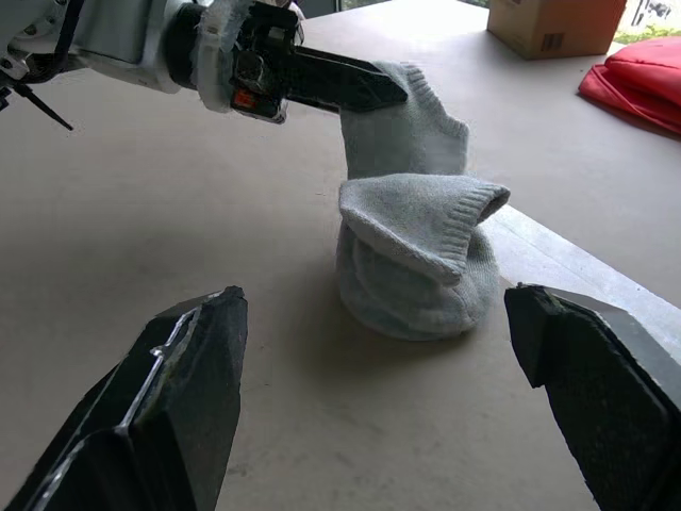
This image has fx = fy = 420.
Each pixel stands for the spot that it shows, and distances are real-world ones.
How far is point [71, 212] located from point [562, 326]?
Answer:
The straight-line distance between point [71, 212] and point [562, 326] is 0.343 m.
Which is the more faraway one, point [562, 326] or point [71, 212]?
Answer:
Between point [562, 326] and point [71, 212], the more distant from the lens is point [71, 212].
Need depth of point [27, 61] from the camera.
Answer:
Point [27, 61] lies at roughly 0.239 m from the camera.
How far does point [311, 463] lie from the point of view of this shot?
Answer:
Looking through the camera, point [311, 463] is about 0.166 m away.
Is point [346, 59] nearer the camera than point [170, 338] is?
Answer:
no
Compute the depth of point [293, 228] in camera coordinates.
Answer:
In this image, the depth of point [293, 228] is roughly 0.274 m.
